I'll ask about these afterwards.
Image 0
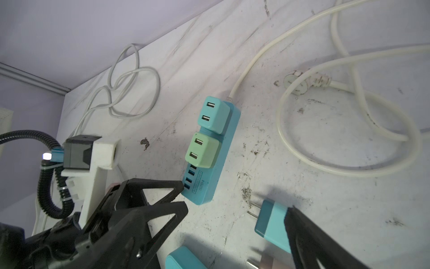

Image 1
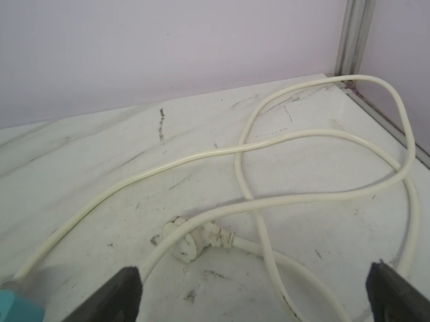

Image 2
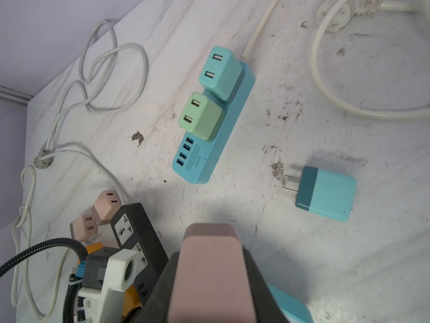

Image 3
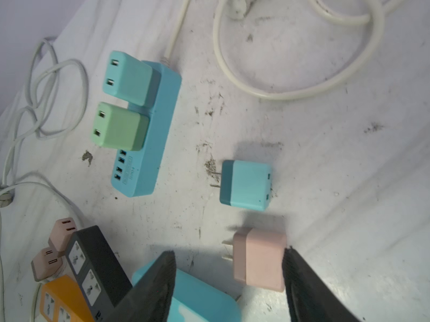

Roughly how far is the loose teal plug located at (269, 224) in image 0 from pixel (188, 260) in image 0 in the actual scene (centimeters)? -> ~14.0 centimetres
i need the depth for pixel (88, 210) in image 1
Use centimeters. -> ~25.4 centimetres
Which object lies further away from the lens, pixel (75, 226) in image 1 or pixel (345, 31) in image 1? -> pixel (345, 31) in image 1
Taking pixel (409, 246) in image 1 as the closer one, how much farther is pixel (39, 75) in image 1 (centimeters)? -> ~19.1 centimetres
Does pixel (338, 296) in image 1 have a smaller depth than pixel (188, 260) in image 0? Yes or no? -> yes
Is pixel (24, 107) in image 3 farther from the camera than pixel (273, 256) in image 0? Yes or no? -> yes
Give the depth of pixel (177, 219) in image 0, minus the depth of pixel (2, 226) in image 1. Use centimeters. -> -7.6 centimetres
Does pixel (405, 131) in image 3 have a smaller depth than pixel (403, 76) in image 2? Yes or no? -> yes
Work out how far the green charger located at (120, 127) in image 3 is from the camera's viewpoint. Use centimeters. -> ~19.3 centimetres
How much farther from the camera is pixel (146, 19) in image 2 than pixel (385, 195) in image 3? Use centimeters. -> 22.3 centimetres
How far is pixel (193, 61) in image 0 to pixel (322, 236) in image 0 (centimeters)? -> ~34.3 centimetres
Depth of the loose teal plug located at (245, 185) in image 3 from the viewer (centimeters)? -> ~16.5 centimetres
